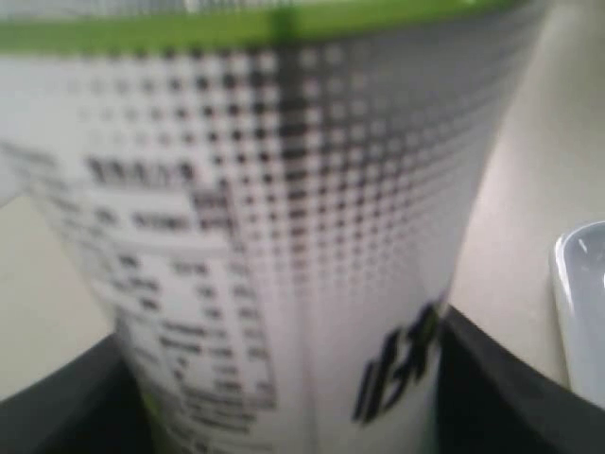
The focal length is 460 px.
In camera coordinates, point [543, 248] has a depth of 8.2 in.
In camera coordinates, point [568, 157] has a depth of 10.3 in.
In camera coordinates, point [603, 158] has a depth of 10.0 in.
In camera coordinates, point [598, 303] has a depth of 6.9 in.
In camera coordinates, point [488, 226] has a depth of 8.9 in.
In camera coordinates, point [18, 315] has a depth of 9.5 in.
Looking through the camera, point [495, 281] is about 7.8 in away.
